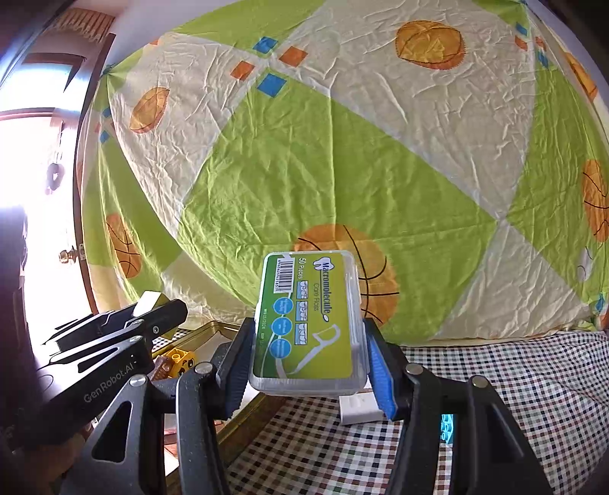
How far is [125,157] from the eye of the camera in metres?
0.40

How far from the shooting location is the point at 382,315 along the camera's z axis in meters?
0.31

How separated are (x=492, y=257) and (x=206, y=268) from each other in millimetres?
465

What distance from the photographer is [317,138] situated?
0.29 metres

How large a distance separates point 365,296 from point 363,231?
88mm

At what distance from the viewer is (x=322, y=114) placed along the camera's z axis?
0.905 ft

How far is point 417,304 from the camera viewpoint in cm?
29.8

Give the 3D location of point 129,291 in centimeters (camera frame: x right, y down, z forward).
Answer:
(-44.3, 7.5, 46.0)

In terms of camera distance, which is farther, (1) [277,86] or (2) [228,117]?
(2) [228,117]

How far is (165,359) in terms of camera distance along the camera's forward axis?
0.831ft

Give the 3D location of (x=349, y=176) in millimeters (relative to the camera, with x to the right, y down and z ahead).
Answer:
(56, -111, 287)

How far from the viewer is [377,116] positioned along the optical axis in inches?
10.20

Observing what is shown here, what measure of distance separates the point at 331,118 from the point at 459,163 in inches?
7.24

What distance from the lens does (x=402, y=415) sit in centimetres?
6.0

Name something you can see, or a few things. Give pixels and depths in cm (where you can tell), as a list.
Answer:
- checked cloth [514,373]
- green label [310,324]: 10.2 cm

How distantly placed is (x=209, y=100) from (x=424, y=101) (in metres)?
0.34

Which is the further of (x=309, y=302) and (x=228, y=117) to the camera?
(x=228, y=117)
